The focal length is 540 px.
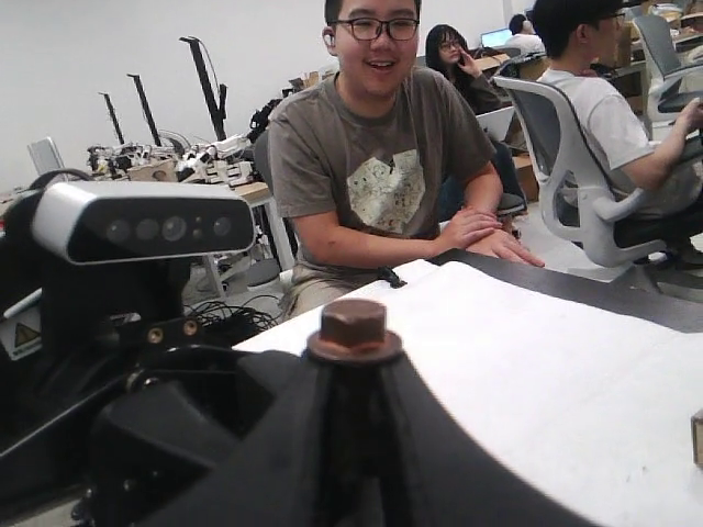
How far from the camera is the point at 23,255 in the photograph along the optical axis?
201 mm

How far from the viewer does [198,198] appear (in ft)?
0.68

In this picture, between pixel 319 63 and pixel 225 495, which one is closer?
pixel 225 495

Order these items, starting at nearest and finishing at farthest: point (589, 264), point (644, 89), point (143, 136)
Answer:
point (589, 264) < point (644, 89) < point (143, 136)

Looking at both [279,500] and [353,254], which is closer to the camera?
[279,500]

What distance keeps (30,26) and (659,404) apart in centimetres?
480.4

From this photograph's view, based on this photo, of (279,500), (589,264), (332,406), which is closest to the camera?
(279,500)

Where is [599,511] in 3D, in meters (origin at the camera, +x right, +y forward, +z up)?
(0.167, 0.367, -0.184)

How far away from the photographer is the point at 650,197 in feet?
5.48

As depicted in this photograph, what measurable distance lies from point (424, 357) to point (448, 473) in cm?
54.5

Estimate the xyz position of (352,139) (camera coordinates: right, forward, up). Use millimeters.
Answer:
(-1, 1113, 206)

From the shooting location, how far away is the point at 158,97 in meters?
4.54

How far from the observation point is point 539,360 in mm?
549

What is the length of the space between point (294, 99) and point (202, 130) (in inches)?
149.62

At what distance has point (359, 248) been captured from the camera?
1.08 meters

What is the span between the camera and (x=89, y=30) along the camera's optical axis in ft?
13.97

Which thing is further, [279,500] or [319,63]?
[319,63]

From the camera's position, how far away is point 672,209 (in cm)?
174.0

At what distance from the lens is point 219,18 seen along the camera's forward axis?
4824 mm

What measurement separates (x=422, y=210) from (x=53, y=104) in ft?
13.23

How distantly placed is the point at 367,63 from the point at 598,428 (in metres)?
0.81

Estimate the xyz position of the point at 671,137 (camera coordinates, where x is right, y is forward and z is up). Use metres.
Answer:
(0.927, 1.576, 0.295)

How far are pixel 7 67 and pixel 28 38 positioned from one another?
0.27m
